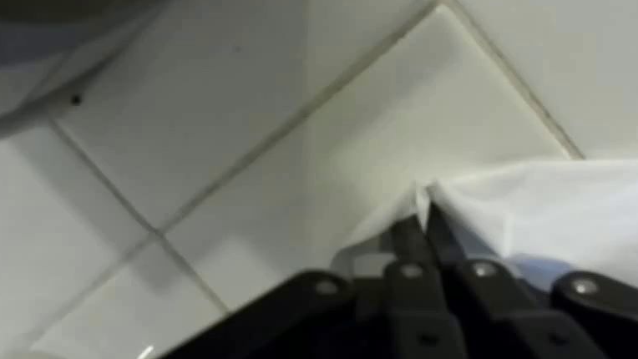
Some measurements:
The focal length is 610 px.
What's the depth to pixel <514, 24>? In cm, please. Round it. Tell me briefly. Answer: In camera coordinates, pixel <514, 24> has a depth of 15 centimeters.
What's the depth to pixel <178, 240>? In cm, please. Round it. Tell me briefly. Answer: In camera coordinates, pixel <178, 240> has a depth of 19 centimeters.
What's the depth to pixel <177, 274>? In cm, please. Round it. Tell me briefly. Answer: In camera coordinates, pixel <177, 274> has a depth of 20 centimeters.
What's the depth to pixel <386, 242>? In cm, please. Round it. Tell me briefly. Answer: In camera coordinates, pixel <386, 242> has a depth of 16 centimeters.
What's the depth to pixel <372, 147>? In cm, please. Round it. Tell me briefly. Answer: In camera coordinates, pixel <372, 147> has a depth of 17 centimeters.
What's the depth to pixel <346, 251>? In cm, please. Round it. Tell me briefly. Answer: In camera coordinates, pixel <346, 251> has a depth of 18 centimeters.
